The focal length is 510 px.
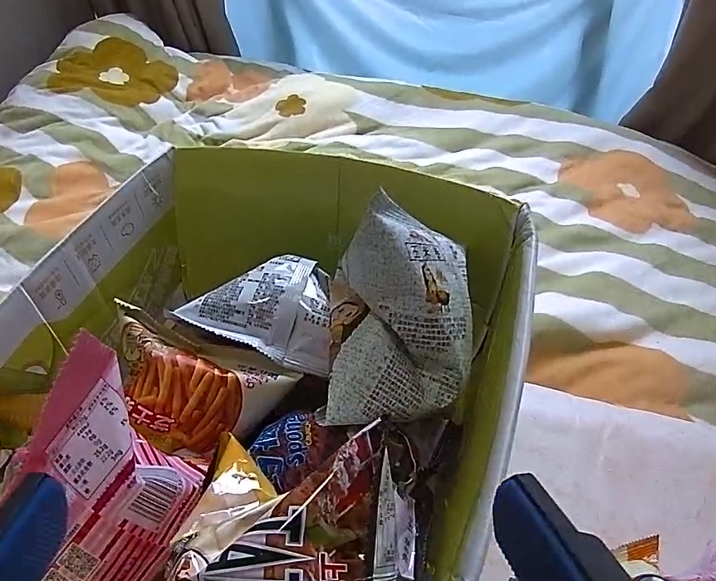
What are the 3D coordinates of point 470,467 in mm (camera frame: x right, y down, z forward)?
(47, 70, 195)

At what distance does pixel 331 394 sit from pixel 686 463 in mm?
278

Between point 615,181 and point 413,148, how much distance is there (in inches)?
15.95

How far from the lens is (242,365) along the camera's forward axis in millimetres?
268

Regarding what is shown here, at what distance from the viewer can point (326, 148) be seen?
941 mm

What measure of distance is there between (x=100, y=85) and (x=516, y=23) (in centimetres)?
106.6

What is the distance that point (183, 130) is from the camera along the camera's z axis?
38.73 inches

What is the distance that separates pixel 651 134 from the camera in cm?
112.6

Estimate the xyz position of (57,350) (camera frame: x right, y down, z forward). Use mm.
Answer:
(-178, 34, 265)

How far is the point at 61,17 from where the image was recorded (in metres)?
1.109

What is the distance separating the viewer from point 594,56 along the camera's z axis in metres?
1.202

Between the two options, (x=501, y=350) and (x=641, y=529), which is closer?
(x=501, y=350)

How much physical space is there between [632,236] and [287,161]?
69.3 centimetres

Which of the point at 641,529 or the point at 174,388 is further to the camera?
the point at 641,529

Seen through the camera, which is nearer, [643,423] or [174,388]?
[174,388]

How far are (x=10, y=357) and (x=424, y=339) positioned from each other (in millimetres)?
221

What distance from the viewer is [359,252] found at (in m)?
0.241

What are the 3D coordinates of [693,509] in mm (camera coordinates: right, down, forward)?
(243, 142, 275)

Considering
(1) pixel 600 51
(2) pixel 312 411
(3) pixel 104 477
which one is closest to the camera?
(3) pixel 104 477

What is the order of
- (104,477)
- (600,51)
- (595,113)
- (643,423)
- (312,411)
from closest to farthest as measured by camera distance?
(104,477) → (312,411) → (643,423) → (600,51) → (595,113)

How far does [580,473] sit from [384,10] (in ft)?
4.397

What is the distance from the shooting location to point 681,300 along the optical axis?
2.231 feet

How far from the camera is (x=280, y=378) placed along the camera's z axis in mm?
268
